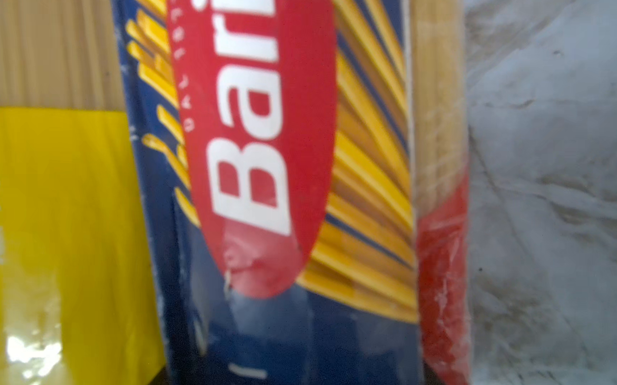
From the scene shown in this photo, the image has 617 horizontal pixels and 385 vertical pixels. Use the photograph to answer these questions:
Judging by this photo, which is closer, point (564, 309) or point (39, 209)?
point (39, 209)

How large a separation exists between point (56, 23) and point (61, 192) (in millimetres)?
63

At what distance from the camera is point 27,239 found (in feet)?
0.24

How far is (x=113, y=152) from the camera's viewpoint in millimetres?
80

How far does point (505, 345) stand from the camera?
11.2cm

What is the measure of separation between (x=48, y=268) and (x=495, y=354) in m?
0.18

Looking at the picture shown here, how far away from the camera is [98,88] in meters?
0.08

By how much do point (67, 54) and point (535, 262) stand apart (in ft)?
0.67

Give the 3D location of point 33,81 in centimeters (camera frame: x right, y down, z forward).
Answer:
(-10.4, -4.0, 8.5)

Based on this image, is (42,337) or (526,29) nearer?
(42,337)

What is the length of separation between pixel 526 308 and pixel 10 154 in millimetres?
206

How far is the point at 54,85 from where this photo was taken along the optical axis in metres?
0.09

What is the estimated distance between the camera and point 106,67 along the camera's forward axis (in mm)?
83

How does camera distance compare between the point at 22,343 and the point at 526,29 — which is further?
the point at 526,29

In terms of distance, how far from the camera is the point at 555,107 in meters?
0.10

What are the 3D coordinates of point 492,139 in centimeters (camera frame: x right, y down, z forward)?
(7.8, -2.1, 10.7)

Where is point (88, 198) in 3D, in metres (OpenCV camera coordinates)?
(-0.076, 0.002, 0.078)

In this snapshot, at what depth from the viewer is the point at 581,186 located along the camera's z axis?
4.15 inches

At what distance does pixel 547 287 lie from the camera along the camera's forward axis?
0.11 m

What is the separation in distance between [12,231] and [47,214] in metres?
0.01

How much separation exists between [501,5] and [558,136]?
0.06m
